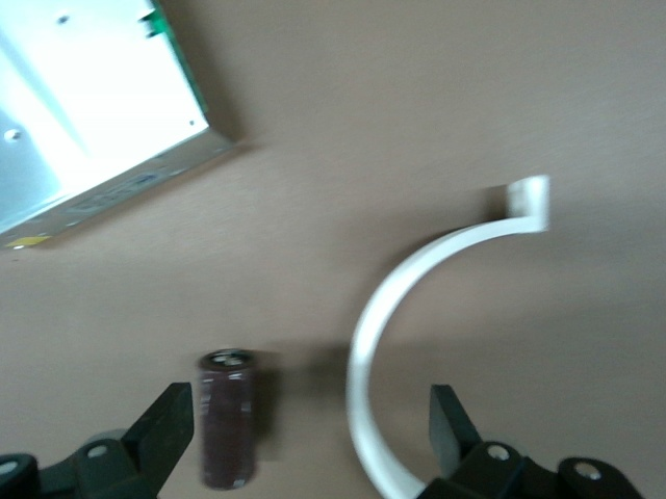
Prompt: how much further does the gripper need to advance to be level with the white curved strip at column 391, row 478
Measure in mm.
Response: About 29 mm.

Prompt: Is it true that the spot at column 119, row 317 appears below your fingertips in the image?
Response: No.

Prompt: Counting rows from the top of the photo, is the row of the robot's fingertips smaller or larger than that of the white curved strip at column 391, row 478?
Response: The row number is smaller for the robot's fingertips.

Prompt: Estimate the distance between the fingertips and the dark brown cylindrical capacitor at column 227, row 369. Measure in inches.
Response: Estimated at 2.1 in.

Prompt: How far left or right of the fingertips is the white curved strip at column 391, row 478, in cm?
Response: Probably 3.8 cm right.

